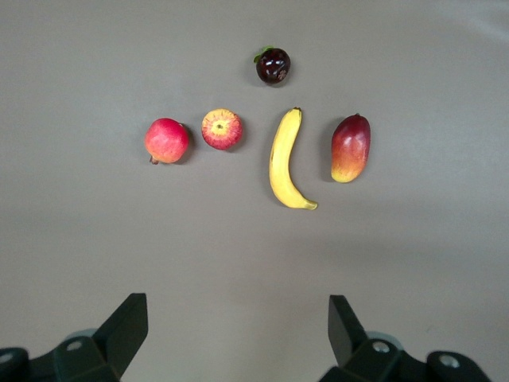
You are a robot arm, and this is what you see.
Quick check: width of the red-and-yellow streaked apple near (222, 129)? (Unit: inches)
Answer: 2.8 inches
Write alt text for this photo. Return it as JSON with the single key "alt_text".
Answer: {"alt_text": "Two black gripper fingers in front of several pieces of colourful produce spread out on a plain grey surface."}
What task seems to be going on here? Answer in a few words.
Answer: Possibly picking up fruit
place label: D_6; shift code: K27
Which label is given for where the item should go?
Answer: D_6
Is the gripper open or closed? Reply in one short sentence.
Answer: The gripper is open.
